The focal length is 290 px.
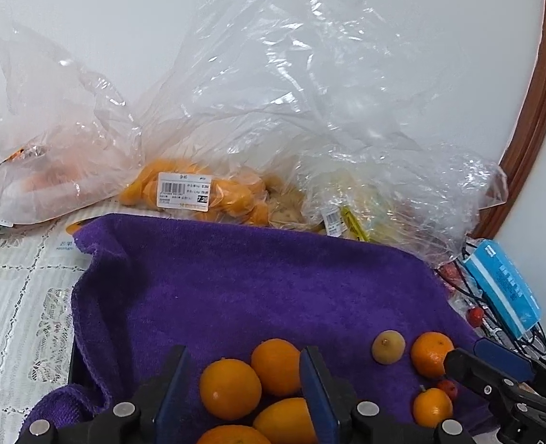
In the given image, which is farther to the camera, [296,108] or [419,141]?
[419,141]

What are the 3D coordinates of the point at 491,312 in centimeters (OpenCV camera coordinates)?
(32.9, 11.2, 33.3)

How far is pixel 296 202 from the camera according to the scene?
0.301 m

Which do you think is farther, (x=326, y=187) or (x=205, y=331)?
(x=326, y=187)

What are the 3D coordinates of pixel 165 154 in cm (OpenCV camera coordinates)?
(-10.1, -6.8, 26.6)

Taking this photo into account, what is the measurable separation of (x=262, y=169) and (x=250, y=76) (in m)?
0.162

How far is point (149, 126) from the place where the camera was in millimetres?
178

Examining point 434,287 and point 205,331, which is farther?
point 434,287

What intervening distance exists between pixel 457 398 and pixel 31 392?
0.322 meters

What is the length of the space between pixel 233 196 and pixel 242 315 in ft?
0.424

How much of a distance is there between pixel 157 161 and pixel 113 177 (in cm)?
10.7

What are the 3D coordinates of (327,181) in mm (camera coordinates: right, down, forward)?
(54, -41, 289)

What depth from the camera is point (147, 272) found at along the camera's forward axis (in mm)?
208

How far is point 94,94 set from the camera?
6.03 inches

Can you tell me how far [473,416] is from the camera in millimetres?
149

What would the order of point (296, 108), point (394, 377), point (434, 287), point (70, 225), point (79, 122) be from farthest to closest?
1. point (434, 287)
2. point (70, 225)
3. point (394, 377)
4. point (79, 122)
5. point (296, 108)

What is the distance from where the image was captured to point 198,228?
23.2 centimetres

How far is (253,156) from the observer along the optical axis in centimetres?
28.2

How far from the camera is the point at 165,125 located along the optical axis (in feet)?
0.584

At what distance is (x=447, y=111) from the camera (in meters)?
0.387

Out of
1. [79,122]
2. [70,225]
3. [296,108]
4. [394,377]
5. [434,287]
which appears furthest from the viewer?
[434,287]

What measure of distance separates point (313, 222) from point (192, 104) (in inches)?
7.34

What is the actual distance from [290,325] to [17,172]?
266 mm
